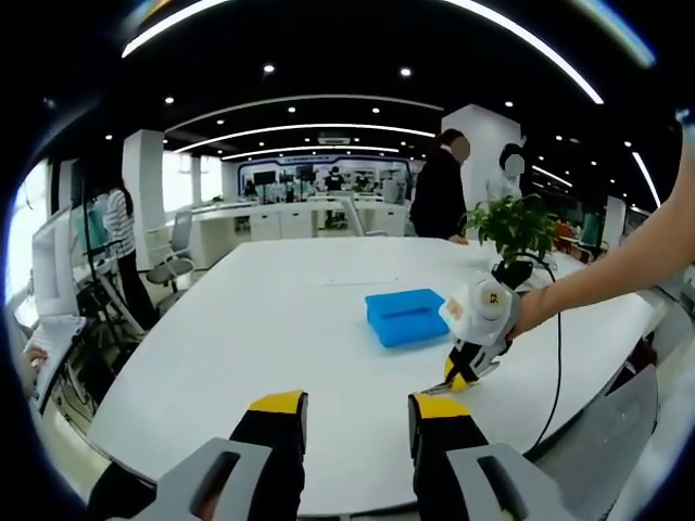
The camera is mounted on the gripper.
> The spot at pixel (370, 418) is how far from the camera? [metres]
Looks like 0.276 m.
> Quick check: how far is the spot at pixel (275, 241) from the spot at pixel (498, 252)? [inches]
roughly 40.3 in
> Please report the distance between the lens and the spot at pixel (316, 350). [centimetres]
Maybe 40.6 cm.
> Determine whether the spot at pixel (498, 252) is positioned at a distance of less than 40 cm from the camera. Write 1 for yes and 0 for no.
0
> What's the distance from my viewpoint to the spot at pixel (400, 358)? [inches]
Looks like 15.3 in.
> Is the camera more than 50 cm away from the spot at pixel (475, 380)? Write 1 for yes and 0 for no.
0
